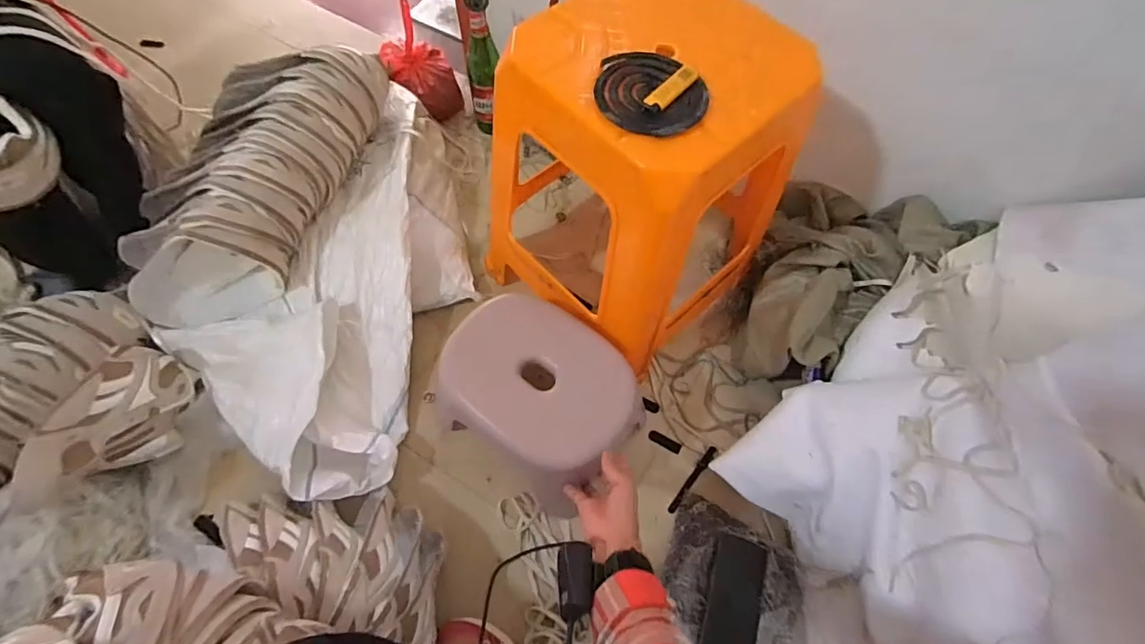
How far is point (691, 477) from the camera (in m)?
0.83
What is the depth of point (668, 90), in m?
0.52
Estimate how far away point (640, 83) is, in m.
0.54
